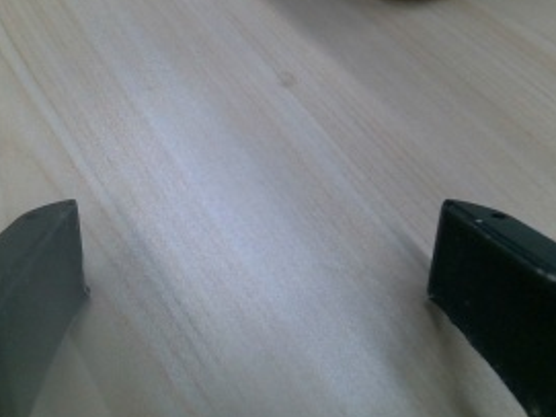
If I'm looking through this camera, how far away is the spot at [292, 161]?
The camera is separated from the spot at [292, 161] by 12.0 cm.

Is the camera more than 9.1 cm away from the spot at [21, 40]? Reply YES or NO.
YES.

At what distance from the camera does the spot at [247, 329] appear?
The spot at [247, 329] appears at a camera distance of 9.8 cm.

I want to know how far the spot at [21, 40] is from the spot at [247, 329].
The direct distance between the spot at [21, 40] and the spot at [247, 329] works out to 11.6 cm.

What's the depth to the spot at [29, 23]?
The distance from the camera to the spot at [29, 23] is 13.6 cm.

the spot at [343, 183] further than 6 cm from cam
Reply YES or NO.
YES.

I'm trying to figure out if the spot at [136, 342] or the spot at [479, 25] is closer to the camera. Which?
Comparing the spot at [136, 342] with the spot at [479, 25], the nearer to the camera is the spot at [136, 342].

Please give distance of the spot at [292, 161] from the spot at [29, 23].
The segment joining the spot at [292, 161] and the spot at [29, 23] has a length of 9.9 cm.

